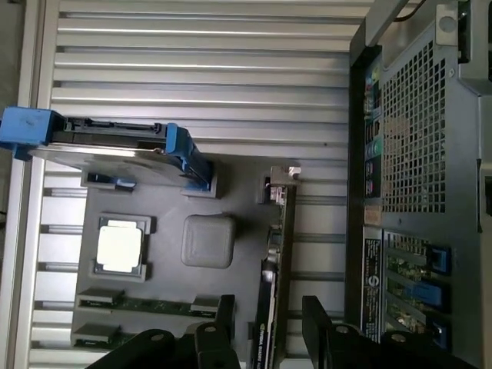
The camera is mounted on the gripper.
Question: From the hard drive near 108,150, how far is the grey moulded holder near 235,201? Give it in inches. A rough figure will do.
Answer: About 6 in, straight-line.

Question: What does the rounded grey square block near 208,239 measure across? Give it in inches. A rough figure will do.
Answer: Somewhere near 1 in.

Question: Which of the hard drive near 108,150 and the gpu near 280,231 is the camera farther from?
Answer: The gpu lies farther out.

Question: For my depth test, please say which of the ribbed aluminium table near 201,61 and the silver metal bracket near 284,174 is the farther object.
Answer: The ribbed aluminium table is further.

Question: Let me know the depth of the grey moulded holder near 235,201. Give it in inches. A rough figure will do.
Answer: It's about 12 in away.

